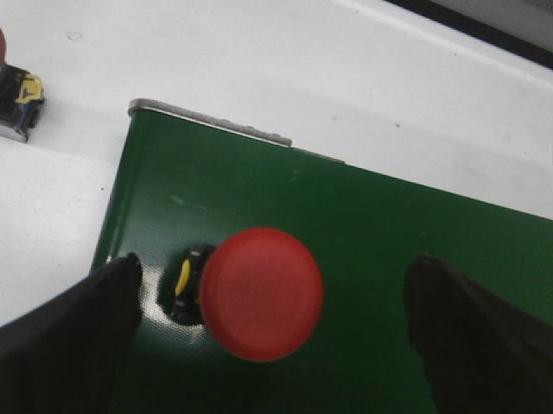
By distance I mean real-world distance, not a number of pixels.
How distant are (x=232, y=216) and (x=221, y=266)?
70 mm

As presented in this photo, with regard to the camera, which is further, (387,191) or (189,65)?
(189,65)

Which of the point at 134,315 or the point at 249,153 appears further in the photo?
the point at 249,153

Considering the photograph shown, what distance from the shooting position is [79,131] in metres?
0.25

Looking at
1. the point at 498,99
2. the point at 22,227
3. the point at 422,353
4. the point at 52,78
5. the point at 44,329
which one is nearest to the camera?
the point at 44,329

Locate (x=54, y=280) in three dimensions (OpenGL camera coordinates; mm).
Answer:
(-121, -51, -233)

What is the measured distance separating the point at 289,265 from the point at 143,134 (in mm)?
102

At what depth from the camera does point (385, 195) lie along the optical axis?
0.23 metres

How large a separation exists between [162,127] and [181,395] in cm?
11.8

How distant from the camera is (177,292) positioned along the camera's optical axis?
0.18m

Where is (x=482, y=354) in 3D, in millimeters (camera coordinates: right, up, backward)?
(40, -33, -84)

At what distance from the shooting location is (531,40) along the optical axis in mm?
387

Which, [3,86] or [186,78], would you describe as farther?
[186,78]

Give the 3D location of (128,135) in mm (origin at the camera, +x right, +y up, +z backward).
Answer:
(-71, 25, -202)

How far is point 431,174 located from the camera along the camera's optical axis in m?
0.33

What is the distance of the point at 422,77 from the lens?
1.149 ft

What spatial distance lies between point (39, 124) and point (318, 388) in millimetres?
210

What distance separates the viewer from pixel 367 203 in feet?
0.75

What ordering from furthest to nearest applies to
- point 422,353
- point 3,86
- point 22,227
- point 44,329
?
point 22,227 > point 3,86 > point 422,353 > point 44,329

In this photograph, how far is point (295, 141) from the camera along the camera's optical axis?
29.9 centimetres

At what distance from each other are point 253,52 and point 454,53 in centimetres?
18.3

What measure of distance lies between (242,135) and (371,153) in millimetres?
138

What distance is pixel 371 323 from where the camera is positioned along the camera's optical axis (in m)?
0.21
